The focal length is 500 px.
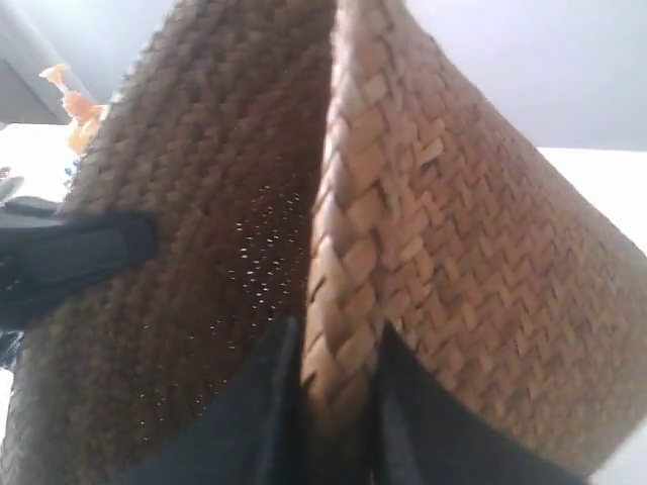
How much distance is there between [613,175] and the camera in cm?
50.0

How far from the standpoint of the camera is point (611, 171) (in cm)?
50.5
